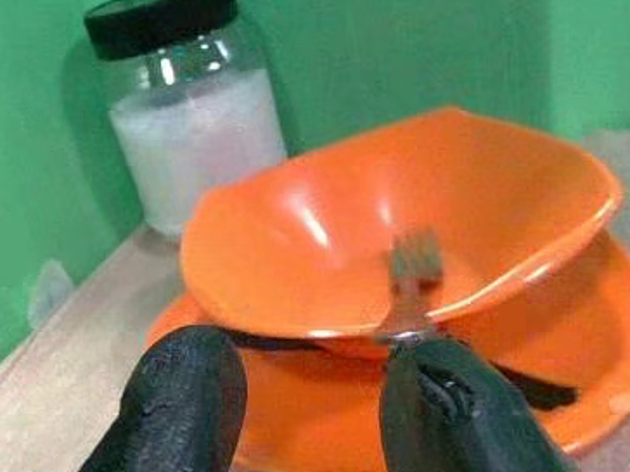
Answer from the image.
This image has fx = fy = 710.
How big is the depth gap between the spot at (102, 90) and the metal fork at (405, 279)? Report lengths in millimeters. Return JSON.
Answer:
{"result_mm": 126}
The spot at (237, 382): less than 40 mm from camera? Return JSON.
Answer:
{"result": false}
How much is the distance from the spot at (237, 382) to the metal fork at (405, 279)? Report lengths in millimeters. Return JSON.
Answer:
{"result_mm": 256}
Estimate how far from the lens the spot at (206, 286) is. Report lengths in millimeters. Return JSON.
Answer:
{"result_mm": 307}
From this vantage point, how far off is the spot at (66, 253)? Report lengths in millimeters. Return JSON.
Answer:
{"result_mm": 430}
